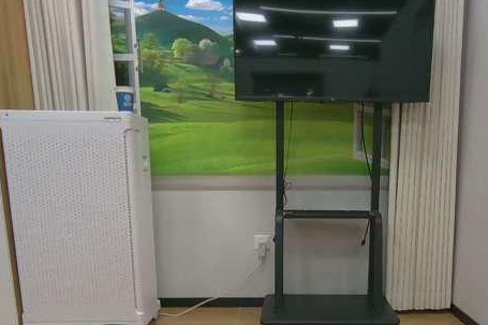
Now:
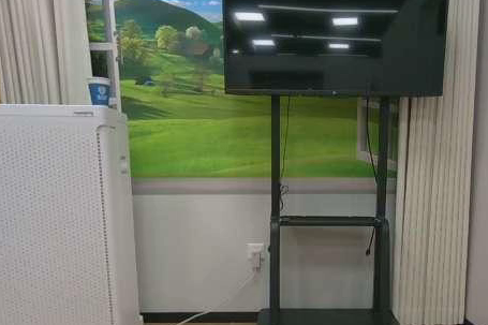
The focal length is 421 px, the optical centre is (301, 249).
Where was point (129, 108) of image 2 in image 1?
[147, 113]
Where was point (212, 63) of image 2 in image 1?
[223, 72]
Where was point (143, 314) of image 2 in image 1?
[160, 299]
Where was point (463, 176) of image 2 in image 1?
[450, 174]
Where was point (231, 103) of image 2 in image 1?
[239, 108]
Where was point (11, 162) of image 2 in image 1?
[48, 161]
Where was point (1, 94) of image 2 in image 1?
[36, 102]
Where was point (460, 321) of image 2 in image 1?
[447, 305]
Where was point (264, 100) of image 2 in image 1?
[269, 105]
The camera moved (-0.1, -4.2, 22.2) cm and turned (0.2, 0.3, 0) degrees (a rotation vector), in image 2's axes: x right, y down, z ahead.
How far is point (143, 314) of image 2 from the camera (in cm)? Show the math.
In image 1: (160, 299)
Lens distortion: small
Without the rotation = (160, 299) rotated by (-0.2, -0.3, 0) degrees = (157, 301)
Parallax in x = 157 - 143 = 14 px
Pixels from centre = 157 - 301 = -144 px
Depth = (focal length * move right - pixels from centre * move ahead) / parallax = (421 * (-0.1) - (-144) * 22.2) / 14 = (-42.1 - (-3196.8)) / 14 = 3154.7 / 14 = 225.3 cm
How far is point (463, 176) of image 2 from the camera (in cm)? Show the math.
In image 1: (450, 174)
Lens distortion: small
Without the rotation = (450, 174) rotated by (-0.2, -0.3, 0) degrees = (447, 176)
Parallax in x = 447 - 463 = -16 px
Pixels from centre = 447 - 301 = 146 px
Depth = (focal length * move right - pixels from centre * move ahead) / parallax = (421 * (-0.1) - 146 * 22.2) / (-16) = (-42.1 - 3241.2) / (-16) = -3283.3 / (-16) = 205.2 cm
